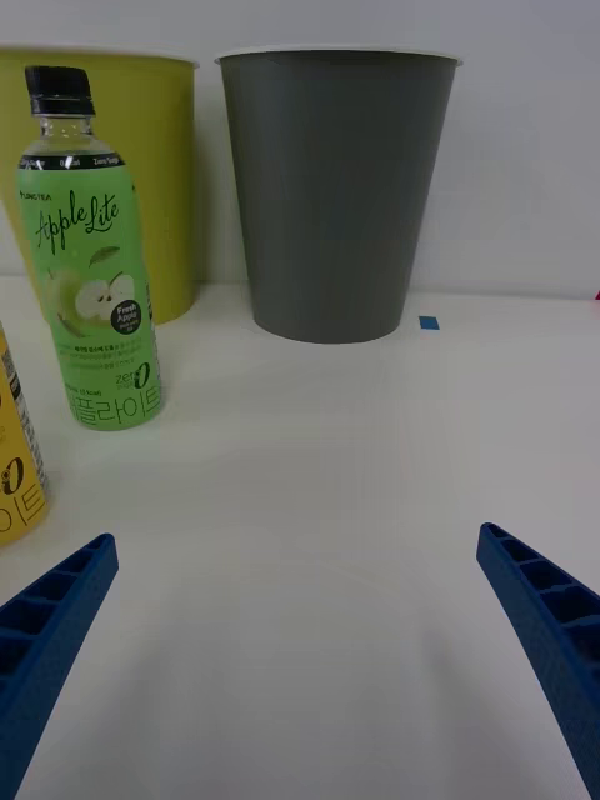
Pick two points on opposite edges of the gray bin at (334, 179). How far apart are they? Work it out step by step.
True size ≈ 22.5 cm
Edges: (339, 49), (339, 341)
Size in the image = 341 − 49 = 292 px
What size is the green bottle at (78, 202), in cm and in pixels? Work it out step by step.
True size ≈ 20.2 cm
Edges: (57, 67), (114, 429)
Size in the image = √((114 − 57)² + (429 − 67)²) = 366 px
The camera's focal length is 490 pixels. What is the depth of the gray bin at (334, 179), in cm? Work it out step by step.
Depth = focal length × true size ÷ size in the image = 490 × 22.5 ÷ 292 = 37.8 cm
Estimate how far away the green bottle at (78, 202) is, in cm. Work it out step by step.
Depth = focal length × true size ÷ size in the image = 490 × 20.2 ÷ 366 = 27.0 cm
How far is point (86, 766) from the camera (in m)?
0.160
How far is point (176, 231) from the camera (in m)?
0.471
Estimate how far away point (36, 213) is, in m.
0.256
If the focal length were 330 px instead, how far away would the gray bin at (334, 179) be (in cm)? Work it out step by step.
Depth = focal length × true size ÷ size in the image = 330 × 22.5 ÷ 292 = 25.4 cm
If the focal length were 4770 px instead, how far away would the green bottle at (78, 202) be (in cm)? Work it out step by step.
Depth = focal length × true size ÷ size in the image = 4770 × 20.2 ÷ 366 = 263.3 cm
